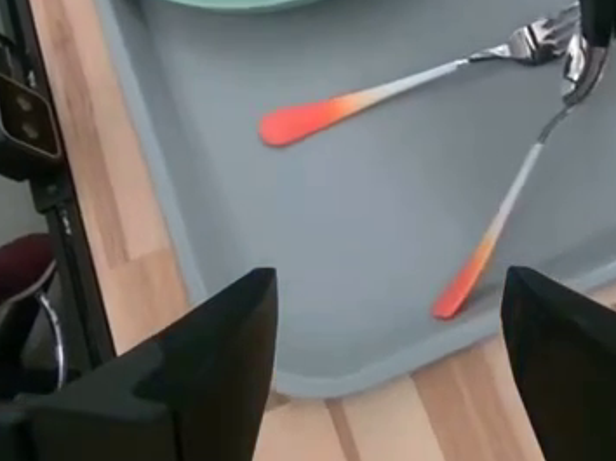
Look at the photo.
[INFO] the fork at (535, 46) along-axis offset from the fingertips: 0.215 m
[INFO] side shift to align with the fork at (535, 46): right: 0.093 m
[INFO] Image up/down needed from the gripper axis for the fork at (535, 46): up
